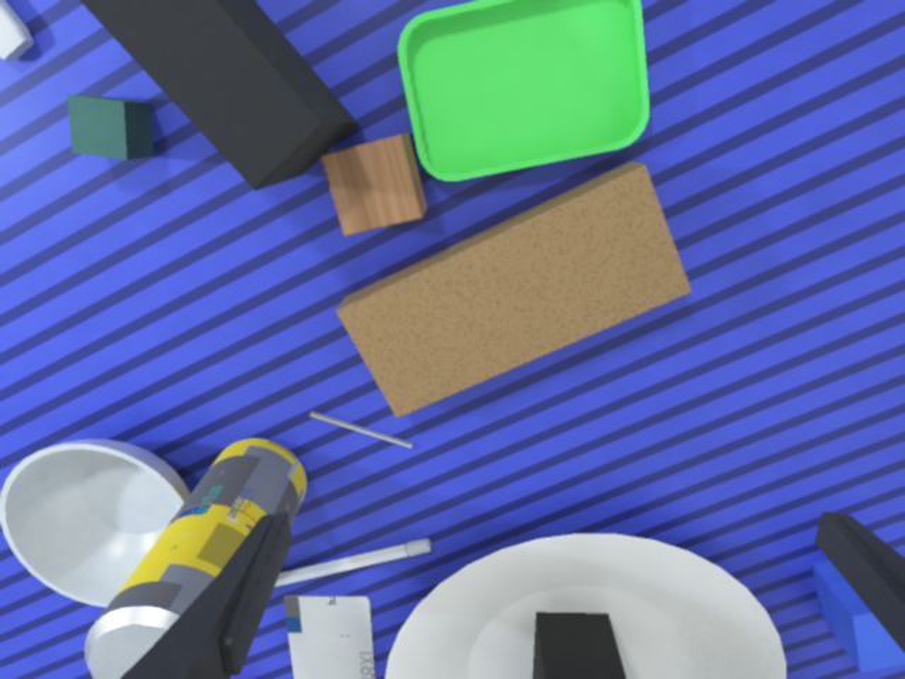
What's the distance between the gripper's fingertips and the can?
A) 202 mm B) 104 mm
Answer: A
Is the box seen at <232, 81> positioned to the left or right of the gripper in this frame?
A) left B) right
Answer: A
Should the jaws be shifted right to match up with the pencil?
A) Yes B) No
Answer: B
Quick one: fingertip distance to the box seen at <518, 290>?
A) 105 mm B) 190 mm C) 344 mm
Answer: B
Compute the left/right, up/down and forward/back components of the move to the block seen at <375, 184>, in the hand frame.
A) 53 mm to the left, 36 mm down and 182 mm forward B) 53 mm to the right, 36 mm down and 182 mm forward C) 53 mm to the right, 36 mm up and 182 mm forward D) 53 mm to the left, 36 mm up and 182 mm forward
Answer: D
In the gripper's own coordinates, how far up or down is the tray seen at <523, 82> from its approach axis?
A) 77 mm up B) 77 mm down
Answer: A
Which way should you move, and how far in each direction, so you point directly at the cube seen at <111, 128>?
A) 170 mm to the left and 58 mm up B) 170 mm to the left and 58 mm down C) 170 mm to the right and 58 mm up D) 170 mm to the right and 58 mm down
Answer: A
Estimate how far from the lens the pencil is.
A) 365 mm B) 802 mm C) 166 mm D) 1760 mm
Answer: A
